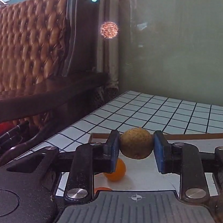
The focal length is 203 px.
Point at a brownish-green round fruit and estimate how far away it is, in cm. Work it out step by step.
Location: (137, 142)
Edges: (136, 127), (136, 159)
Span in pixels = 159 - 127 = 32 px
Actual span ≈ 2.3 cm
Distance from the camera = focal length * actual span / span in pixels = 203 * 2.3 / 32 = 14.6 cm
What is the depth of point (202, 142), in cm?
33.4
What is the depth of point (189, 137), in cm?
33.3
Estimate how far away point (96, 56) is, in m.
0.702
